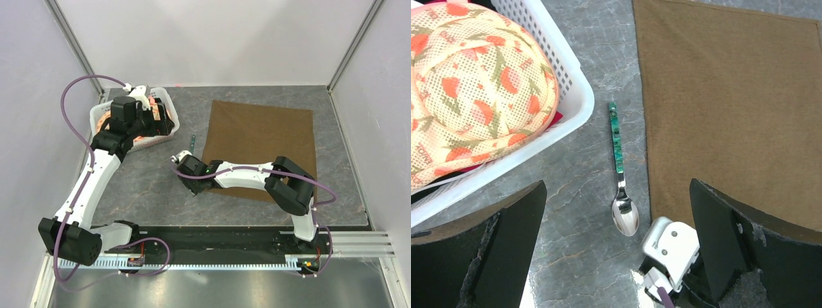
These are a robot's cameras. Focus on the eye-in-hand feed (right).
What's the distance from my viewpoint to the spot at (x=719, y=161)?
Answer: Roughly 467 millimeters from the viewpoint.
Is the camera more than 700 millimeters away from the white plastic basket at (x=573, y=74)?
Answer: no
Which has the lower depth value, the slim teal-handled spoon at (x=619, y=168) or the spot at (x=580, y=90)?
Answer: Pretty sure it's the spot at (x=580, y=90).
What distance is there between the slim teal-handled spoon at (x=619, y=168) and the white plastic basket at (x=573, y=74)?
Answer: roughly 163 millimeters
